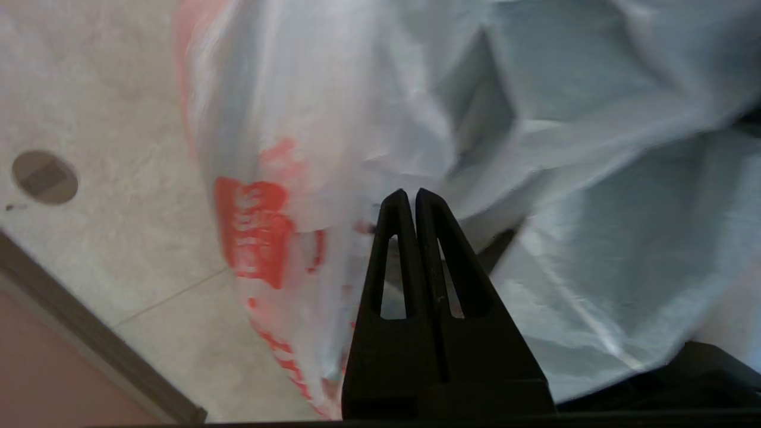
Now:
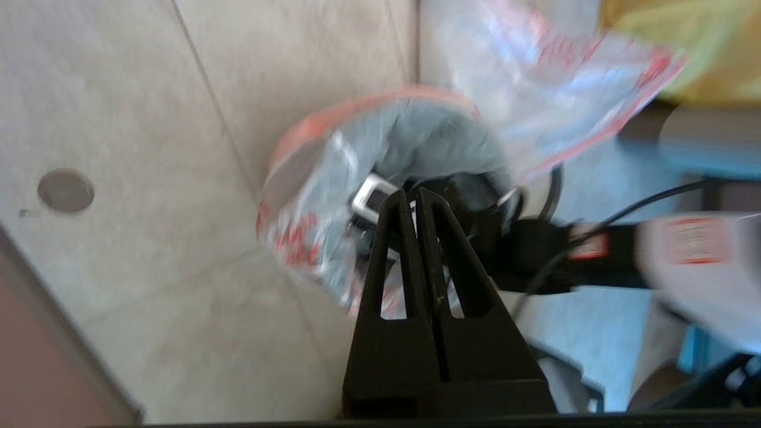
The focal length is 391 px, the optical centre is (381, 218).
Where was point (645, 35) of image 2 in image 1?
out of view
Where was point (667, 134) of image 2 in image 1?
out of view
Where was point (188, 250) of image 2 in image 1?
[206, 237]
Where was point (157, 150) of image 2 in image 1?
[133, 109]
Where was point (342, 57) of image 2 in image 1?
out of view
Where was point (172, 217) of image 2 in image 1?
[176, 197]
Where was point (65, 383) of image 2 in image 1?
[85, 403]
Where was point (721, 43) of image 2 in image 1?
out of view
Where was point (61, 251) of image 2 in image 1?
[66, 248]
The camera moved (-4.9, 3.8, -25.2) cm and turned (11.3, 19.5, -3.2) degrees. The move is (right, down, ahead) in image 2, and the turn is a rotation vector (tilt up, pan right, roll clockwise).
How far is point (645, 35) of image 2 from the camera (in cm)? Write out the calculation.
Match in image 1: out of view, so can't triangulate
Estimated depth ≈ 70.5 cm
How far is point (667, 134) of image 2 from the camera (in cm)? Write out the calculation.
Match in image 1: out of view, so can't triangulate
Estimated depth ≈ 75.5 cm
